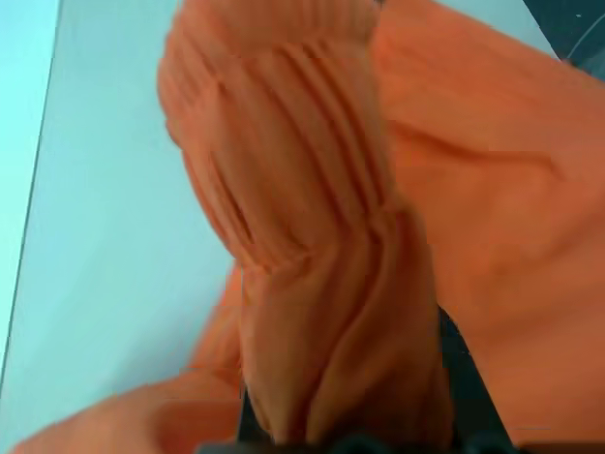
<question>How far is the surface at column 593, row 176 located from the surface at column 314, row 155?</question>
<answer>15.8 cm</answer>
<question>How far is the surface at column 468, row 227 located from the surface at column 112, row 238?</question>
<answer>22.0 cm</answer>
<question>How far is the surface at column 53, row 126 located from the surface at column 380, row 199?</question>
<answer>33.7 cm</answer>
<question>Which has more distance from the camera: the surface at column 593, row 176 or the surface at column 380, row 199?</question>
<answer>the surface at column 593, row 176</answer>
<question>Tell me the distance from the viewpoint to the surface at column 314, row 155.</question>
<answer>7.4 cm</answer>
